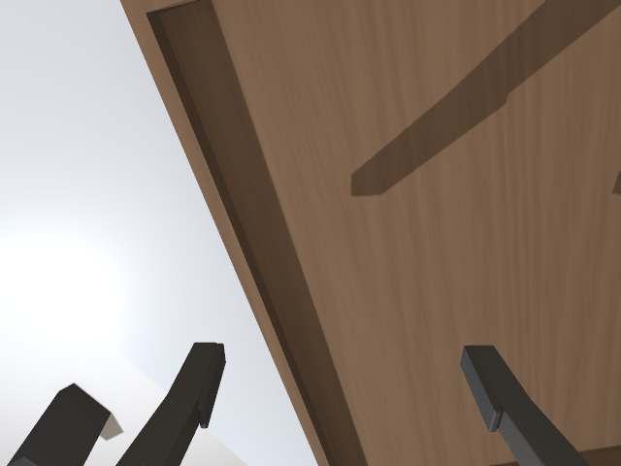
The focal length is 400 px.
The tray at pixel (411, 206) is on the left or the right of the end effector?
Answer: It's right for the tray at pixel (411, 206).
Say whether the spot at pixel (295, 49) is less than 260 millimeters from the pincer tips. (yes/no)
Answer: Yes.
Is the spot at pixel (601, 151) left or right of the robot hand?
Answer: That's right.
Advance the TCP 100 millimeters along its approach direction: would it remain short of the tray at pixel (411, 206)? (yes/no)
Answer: No.
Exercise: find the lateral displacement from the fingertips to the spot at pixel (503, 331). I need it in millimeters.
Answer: Something like 82 millimeters right.
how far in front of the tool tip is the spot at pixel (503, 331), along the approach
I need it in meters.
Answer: 0.045 meters from the fingertips.
